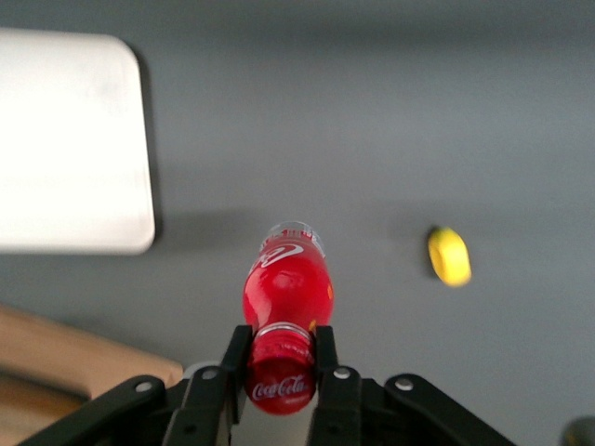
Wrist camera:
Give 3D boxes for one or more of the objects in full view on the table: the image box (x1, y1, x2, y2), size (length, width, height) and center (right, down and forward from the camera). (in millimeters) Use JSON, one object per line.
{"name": "yellow object", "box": [428, 228, 471, 287], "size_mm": [78, 46, 50], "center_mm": [211, 45, 506]}

